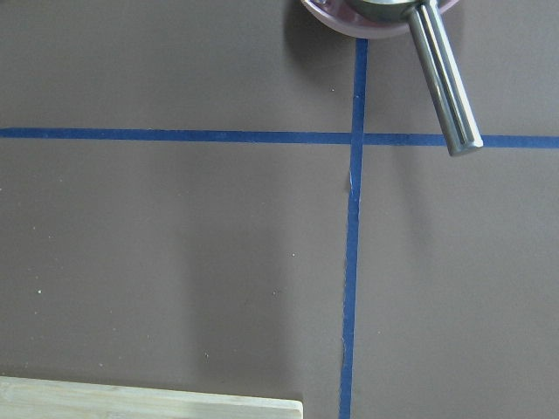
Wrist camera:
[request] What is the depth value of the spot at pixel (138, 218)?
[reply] 0.372 metres, roughly.
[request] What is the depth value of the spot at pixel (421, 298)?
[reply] 0.351 metres, roughly.
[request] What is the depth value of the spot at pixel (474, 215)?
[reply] 0.342 metres, roughly.
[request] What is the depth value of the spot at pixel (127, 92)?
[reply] 0.365 metres, roughly.
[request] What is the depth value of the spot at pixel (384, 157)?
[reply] 0.347 metres, roughly.
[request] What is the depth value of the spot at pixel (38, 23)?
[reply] 0.369 metres, roughly.
